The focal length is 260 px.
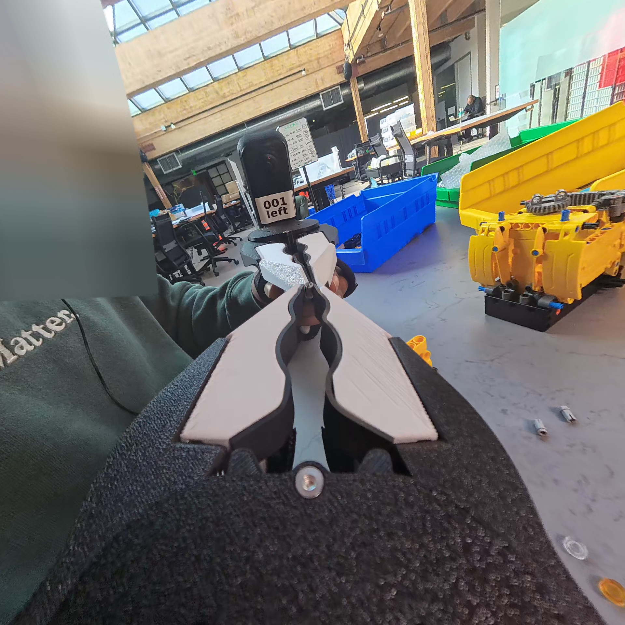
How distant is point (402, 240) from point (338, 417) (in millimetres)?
521

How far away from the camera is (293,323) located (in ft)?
0.34

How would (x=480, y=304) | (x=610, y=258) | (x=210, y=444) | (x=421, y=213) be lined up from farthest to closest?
(x=421, y=213) → (x=480, y=304) → (x=610, y=258) → (x=210, y=444)

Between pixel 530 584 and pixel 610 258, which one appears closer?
pixel 530 584

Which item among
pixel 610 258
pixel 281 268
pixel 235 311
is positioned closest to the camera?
pixel 281 268

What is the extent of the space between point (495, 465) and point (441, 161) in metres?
0.86

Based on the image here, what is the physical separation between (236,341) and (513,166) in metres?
0.55

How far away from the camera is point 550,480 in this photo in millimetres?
152

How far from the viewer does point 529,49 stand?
402.3 centimetres

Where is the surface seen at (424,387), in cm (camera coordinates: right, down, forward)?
(3.3, 2.2, 7.7)

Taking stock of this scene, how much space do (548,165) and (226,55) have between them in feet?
18.26

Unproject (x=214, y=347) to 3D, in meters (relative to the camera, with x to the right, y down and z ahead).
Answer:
(-0.034, 0.012, 0.091)

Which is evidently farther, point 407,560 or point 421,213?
point 421,213

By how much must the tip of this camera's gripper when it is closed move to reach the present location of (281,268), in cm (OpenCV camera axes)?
(-2.2, -1.6, 2.9)

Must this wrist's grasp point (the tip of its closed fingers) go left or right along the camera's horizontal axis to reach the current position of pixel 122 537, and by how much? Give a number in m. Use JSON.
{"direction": "left", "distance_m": 0.032}

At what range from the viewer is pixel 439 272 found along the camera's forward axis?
40.2cm

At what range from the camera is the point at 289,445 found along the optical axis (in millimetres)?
223

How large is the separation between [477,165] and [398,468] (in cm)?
67.0

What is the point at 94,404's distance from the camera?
7.26 inches

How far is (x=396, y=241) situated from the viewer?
51.6cm

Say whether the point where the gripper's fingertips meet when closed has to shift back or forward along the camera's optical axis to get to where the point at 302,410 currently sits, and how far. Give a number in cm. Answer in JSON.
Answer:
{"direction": "forward", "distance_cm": 10.4}

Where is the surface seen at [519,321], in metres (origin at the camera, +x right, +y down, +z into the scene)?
(0.204, 0.008, 0.258)

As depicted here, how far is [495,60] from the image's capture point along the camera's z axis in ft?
15.09

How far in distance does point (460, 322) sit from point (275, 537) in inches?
11.95

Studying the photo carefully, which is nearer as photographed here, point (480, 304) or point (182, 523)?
point (182, 523)

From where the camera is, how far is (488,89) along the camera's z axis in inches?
193.23

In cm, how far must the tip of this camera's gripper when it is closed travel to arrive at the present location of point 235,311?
23.5
